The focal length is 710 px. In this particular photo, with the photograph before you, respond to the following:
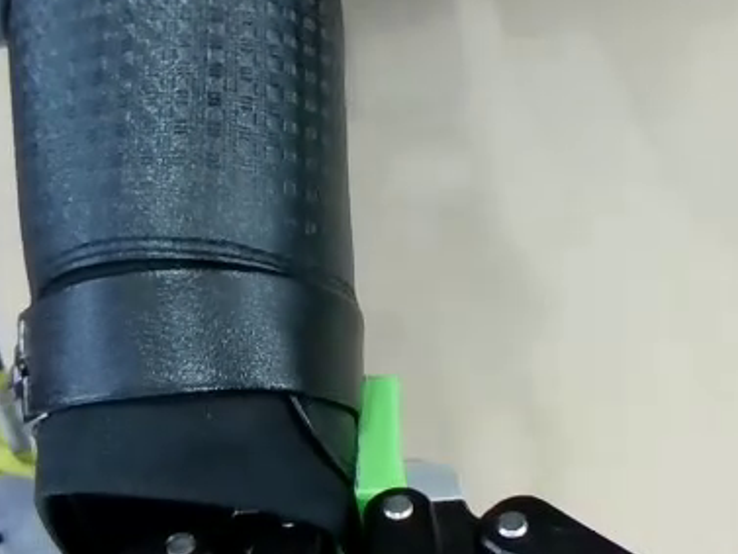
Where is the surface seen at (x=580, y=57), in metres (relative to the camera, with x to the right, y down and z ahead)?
(0.104, -0.106, 0.326)

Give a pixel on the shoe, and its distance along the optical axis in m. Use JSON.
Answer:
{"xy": [179, 139], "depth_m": 0.113}

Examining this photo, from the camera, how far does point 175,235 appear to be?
0.362 ft

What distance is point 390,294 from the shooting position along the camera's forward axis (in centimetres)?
34.7

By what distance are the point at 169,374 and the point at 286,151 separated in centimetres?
4.3

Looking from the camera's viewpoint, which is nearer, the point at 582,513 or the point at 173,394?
the point at 173,394

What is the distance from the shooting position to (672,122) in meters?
0.326

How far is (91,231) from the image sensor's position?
11.1 cm

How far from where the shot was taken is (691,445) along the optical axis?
1.137 feet

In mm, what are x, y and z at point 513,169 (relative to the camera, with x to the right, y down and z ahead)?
(70, -51, 335)

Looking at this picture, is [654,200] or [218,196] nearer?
[218,196]

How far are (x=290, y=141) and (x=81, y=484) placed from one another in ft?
0.221

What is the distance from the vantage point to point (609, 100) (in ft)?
1.074

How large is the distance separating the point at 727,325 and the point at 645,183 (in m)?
0.088

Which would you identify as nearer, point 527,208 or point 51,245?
point 51,245

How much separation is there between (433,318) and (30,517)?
4.638 feet

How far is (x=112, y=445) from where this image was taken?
102 mm

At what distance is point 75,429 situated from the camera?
10.4 centimetres
